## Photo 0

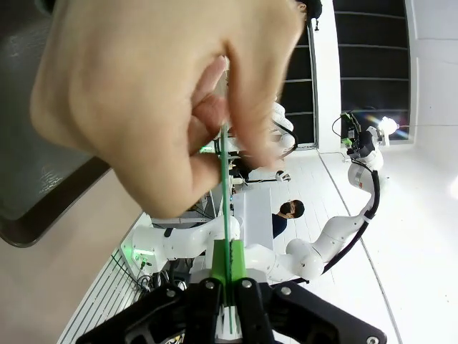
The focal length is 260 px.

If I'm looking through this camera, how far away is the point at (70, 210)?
approx. 0.45 m
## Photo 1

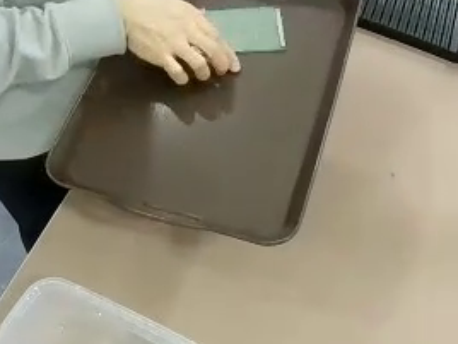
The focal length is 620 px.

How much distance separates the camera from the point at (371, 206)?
approx. 0.85 m
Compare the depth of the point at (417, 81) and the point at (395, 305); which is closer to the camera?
the point at (395, 305)
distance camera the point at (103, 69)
approx. 0.76 m
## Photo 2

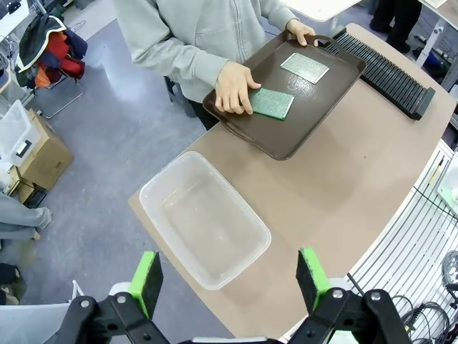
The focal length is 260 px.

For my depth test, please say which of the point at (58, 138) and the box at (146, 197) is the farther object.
the point at (58, 138)
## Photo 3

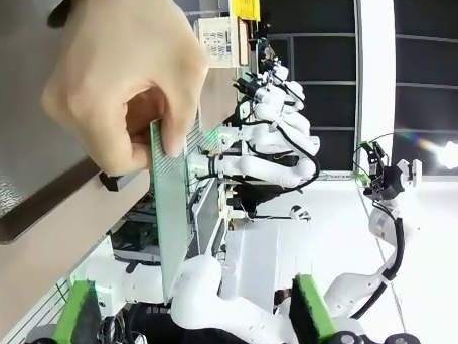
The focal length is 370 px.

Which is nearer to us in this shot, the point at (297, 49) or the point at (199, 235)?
the point at (199, 235)
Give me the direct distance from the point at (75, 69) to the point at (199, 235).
approx. 2.02 m
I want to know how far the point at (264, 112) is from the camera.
approx. 2.03 m
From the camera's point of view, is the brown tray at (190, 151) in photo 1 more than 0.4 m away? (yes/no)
yes
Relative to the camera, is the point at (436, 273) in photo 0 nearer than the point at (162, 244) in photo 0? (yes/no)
no
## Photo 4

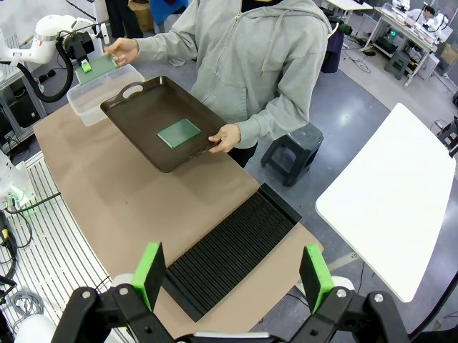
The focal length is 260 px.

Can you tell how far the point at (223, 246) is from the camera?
approx. 0.78 m
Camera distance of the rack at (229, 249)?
approx. 0.78 m
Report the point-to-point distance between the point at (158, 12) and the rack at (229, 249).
approx. 2.20 m
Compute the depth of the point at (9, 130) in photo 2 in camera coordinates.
approx. 1.49 m
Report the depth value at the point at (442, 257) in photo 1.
approx. 0.82 m
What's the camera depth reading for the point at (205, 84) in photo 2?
approx. 0.76 m
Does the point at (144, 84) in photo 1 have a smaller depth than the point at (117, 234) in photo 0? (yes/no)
no
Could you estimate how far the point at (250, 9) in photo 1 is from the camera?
approx. 0.80 m
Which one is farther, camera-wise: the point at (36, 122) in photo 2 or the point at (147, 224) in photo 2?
the point at (36, 122) in photo 2
